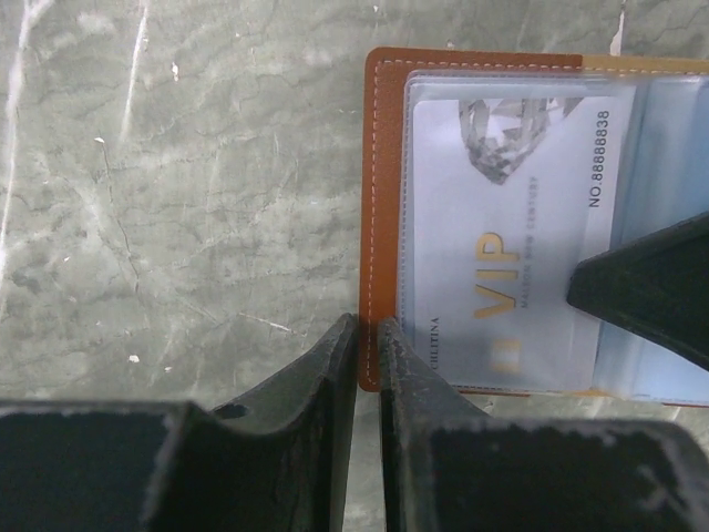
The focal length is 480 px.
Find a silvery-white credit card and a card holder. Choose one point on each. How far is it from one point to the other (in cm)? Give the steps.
Silvery-white credit card: at (514, 157), depth ≈ 13.0 cm
Card holder: at (674, 102), depth ≈ 12.6 cm
Offset in the image plane ≈ 4.4 cm
Depth offset = 13.0 - 12.6 = 0.4 cm
Straight-line distance = √(offset in the image plane² + depth offset²) = √(4.4² + 0.4²) = 4.4 cm
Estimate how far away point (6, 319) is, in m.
0.15
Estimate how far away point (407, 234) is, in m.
0.14
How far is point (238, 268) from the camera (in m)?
0.15
